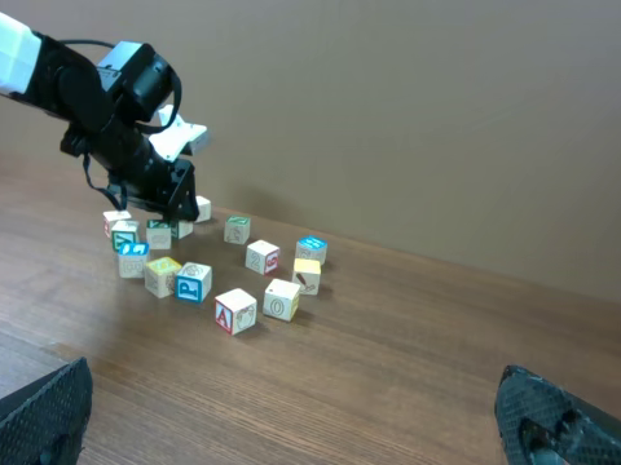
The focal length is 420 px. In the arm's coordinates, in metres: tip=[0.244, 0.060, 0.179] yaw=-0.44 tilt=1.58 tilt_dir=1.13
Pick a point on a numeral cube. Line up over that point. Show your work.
Numeral cube: pixel (234, 302)
Where the gripper would land: below the picture
Offset right in the picture ≈ -0.039 m
Offset up in the picture ≈ 0.267 m
Picture right, in the arm's axes = (cos(yaw), sin(yaw)) = (cos(-0.44), sin(-0.44)) = (0.905, -0.426)
Picture up, in the arm's axes = (-sin(yaw), cos(yaw)) = (0.426, 0.905)
Move = offset right × picture right + offset up × picture up = -0.039 × (0.905, -0.426) + 0.267 × (0.426, 0.905) = (0.078, 0.258) m
Target = tip + move = (0.244, 0.060) + (0.078, 0.258) = (0.322, 0.318) m
Length of the move = √(0.078² + 0.258²) = 0.270 m
Lined up before moving (within 0.02 m)? 0.270 ≥ 0.02, so no
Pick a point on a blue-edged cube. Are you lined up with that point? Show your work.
Blue-edged cube: pixel (133, 252)
Where the gripper would land: below the picture
Offset right in the picture ≈ -0.163 m
Offset up in the picture ≈ 0.343 m
Picture right, in the arm's axes = (cos(yaw), sin(yaw)) = (cos(-0.44), sin(-0.44)) = (0.905, -0.426)
Picture up, in the arm's axes = (-sin(yaw), cos(yaw)) = (0.426, 0.905)
Move = offset right × picture right + offset up × picture up = -0.163 × (0.905, -0.426) + 0.343 × (0.426, 0.905) = (-0.001, 0.380) m
Target = tip + move = (0.244, 0.060) + (-0.001, 0.380) = (0.243, 0.440) m
Length of the move = √((-0.001)² + 0.380²) = 0.380 m
Lined up (within 0.02 m)? 0.380 ≥ 0.02, so no
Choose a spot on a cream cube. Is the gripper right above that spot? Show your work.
Cream cube: pixel (280, 308)
Where the gripper would land: below the picture
Offset right in the picture ≈ 0.005 m
Offset up in the picture ≈ 0.287 m
Picture right, in the arm's axes = (cos(yaw), sin(yaw)) = (cos(-0.44), sin(-0.44)) = (0.905, -0.426)
Picture up, in the arm's axes = (-sin(yaw), cos(yaw)) = (0.426, 0.905)
Move = offset right × picture right + offset up × picture up = 0.005 × (0.905, -0.426) + 0.287 × (0.426, 0.905) = (0.127, 0.258) m
Target = tip + move = (0.244, 0.060) + (0.127, 0.258) = (0.371, 0.318) m
Length of the move = √(0.127² + 0.258²) = 0.288 m
Lined up (within 0.02 m)? 0.288 ≥ 0.02, so no
